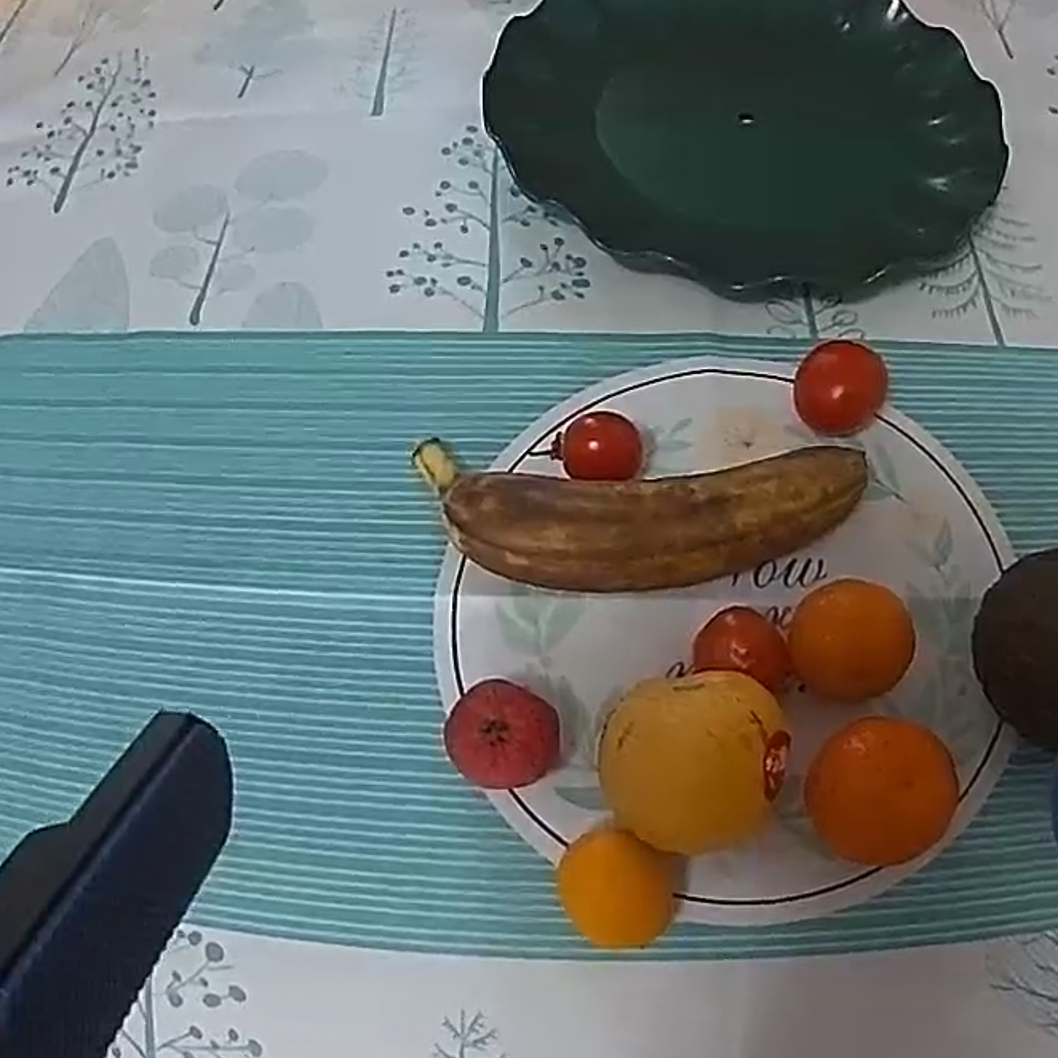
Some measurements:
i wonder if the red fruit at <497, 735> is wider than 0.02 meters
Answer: yes
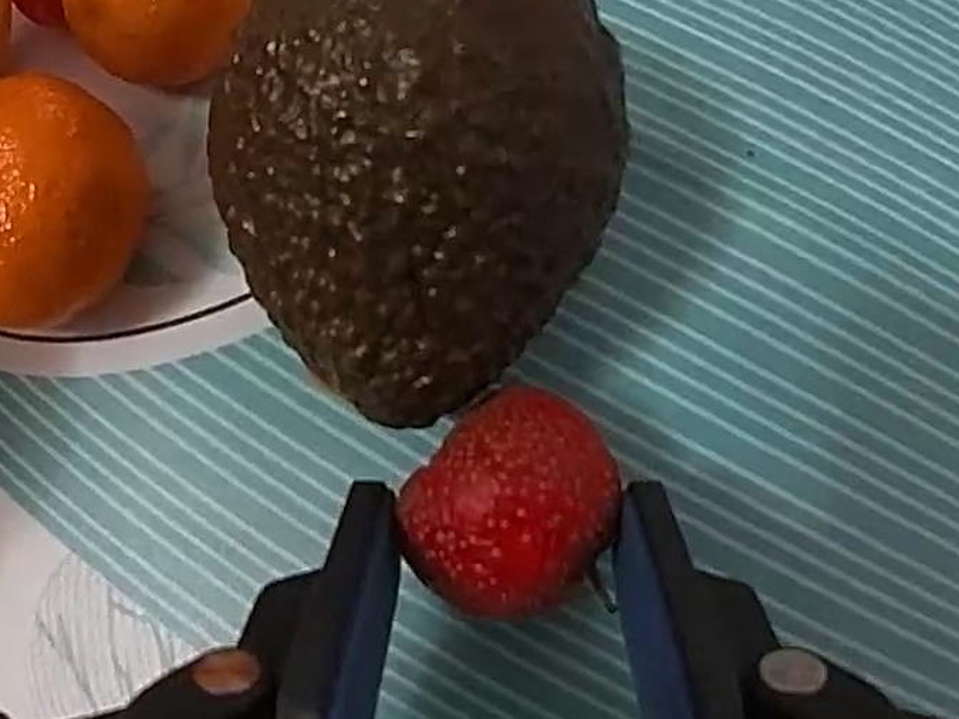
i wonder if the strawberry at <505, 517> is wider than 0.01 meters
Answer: yes
